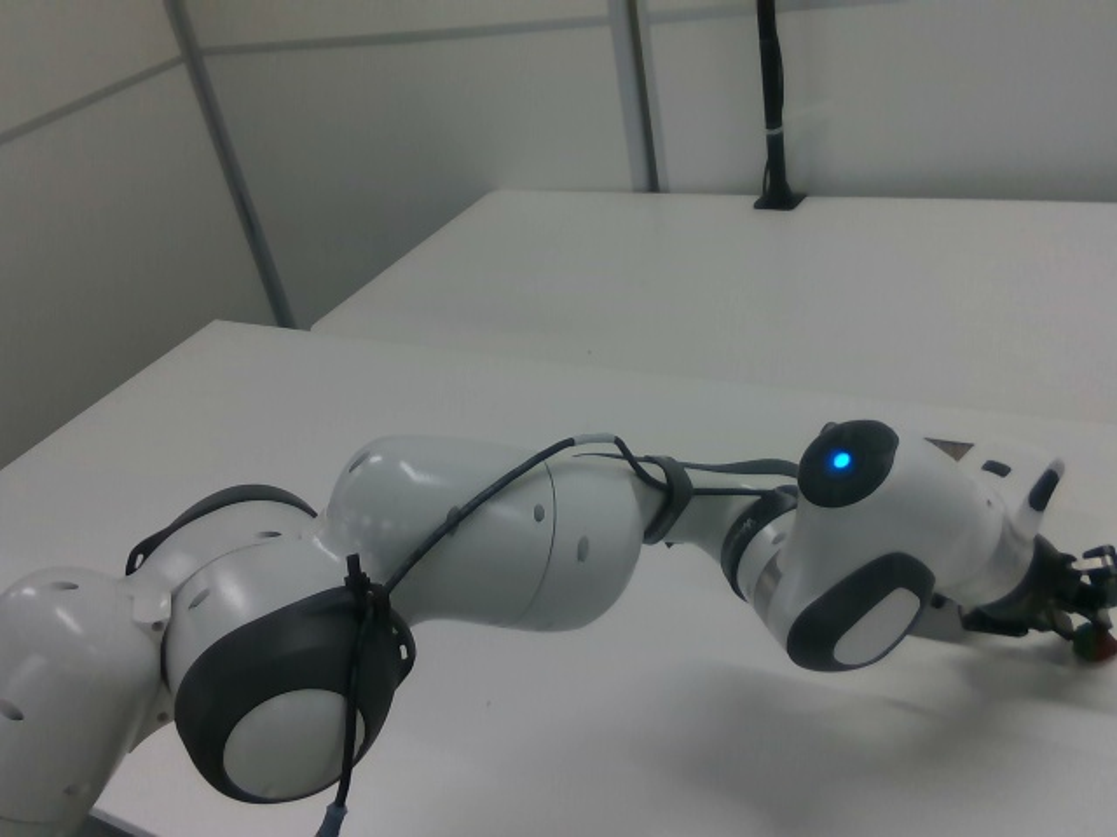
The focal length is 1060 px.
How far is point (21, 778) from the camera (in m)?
0.53
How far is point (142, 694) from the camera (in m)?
0.55
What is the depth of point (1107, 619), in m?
0.88
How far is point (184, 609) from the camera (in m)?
0.56
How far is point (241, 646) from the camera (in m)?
0.51
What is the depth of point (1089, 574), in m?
0.82
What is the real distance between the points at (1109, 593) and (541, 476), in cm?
50.2
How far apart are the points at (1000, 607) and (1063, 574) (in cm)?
6.0
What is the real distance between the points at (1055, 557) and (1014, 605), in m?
0.05
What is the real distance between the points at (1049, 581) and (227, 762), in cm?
60.0
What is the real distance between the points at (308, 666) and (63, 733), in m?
0.13
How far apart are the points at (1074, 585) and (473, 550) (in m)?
0.51
